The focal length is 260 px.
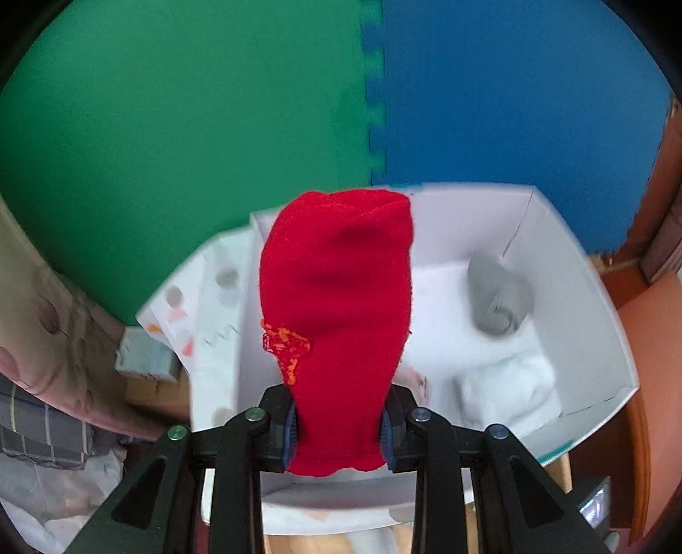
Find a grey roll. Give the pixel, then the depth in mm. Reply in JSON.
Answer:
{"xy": [496, 298], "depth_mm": 224}

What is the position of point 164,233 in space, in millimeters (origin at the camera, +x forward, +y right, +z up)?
(365, -291, 99)

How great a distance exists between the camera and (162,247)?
0.383m

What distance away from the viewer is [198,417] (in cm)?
22.6

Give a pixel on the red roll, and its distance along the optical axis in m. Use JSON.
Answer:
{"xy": [336, 324], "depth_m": 0.066}

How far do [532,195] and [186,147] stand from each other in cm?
42.5

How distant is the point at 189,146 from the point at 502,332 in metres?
0.434

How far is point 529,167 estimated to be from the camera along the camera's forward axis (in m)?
0.336

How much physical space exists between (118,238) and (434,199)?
0.491 metres

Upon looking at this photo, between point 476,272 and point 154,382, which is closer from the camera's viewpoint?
point 476,272

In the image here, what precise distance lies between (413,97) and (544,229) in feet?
0.747

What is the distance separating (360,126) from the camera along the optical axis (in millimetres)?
295

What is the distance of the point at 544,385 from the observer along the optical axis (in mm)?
173

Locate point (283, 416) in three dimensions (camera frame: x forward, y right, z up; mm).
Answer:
(75, -17, -39)

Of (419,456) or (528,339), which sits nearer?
(419,456)

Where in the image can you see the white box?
(596, 324)

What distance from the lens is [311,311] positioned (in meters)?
0.066

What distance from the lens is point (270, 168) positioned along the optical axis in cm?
32.7

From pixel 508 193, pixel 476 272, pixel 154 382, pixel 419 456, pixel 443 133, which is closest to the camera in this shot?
pixel 419 456

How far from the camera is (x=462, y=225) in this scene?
24.8 centimetres
